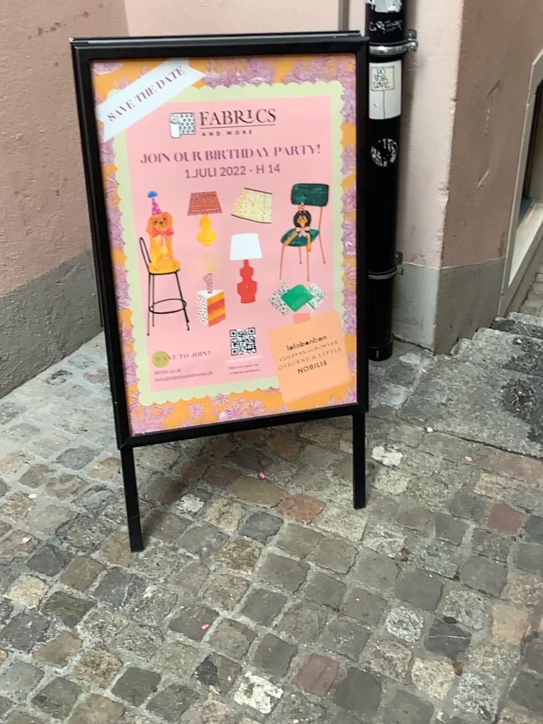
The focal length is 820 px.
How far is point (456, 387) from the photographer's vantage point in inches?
104

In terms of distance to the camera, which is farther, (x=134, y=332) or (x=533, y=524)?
(x=533, y=524)

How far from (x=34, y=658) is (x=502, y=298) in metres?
2.80

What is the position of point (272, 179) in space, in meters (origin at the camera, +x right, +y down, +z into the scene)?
(0.00, -0.41, 1.85)

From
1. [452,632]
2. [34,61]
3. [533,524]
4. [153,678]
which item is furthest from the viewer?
[34,61]

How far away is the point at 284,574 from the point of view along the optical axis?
1.94 metres

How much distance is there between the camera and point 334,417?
8.16ft

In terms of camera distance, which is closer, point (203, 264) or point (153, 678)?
point (153, 678)

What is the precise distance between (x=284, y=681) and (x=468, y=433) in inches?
41.2

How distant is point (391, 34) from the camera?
7.26 feet

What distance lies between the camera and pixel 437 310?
281 centimetres

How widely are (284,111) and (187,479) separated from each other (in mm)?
1007

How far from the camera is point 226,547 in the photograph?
201cm

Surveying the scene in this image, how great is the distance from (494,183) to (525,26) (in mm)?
569

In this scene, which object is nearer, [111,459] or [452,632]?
[452,632]

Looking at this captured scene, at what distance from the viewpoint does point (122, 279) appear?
1.80 m

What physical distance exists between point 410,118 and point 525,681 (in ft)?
4.97

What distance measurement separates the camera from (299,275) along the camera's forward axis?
1921 millimetres

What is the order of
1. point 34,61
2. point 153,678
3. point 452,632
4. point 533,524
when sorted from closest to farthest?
1. point 153,678
2. point 452,632
3. point 533,524
4. point 34,61

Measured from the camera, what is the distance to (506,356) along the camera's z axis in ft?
9.40

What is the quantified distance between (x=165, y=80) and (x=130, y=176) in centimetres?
21

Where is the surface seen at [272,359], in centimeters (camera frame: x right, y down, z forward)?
(0, 0, 197)

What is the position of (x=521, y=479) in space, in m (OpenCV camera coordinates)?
(0.70, 0.32, 2.27)
